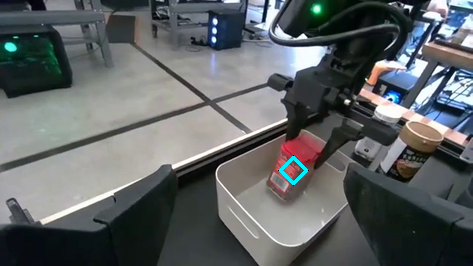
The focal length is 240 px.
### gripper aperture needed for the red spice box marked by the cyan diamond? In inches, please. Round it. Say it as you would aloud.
two inches

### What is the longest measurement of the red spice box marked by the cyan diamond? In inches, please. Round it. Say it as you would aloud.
four inches

